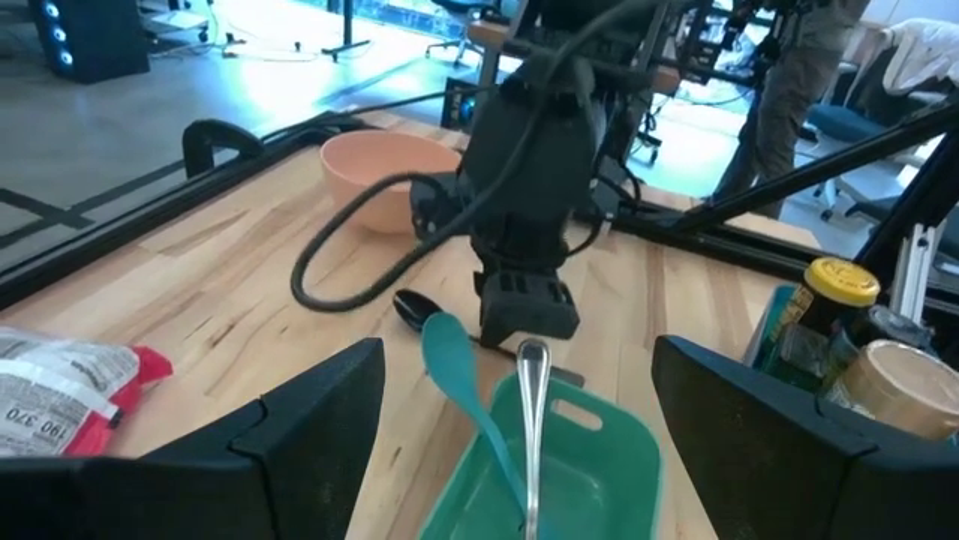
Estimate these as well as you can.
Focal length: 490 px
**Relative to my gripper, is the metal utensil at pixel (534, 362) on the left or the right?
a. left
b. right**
b.

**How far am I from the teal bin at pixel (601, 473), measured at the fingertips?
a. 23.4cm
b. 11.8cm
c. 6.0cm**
a.

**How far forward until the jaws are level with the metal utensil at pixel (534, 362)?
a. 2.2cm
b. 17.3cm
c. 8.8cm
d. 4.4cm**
b.

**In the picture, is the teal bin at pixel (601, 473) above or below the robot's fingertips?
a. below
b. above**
a.

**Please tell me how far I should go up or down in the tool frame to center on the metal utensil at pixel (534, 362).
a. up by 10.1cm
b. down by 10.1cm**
b.

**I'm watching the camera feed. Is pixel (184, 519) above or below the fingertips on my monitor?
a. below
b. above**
a.

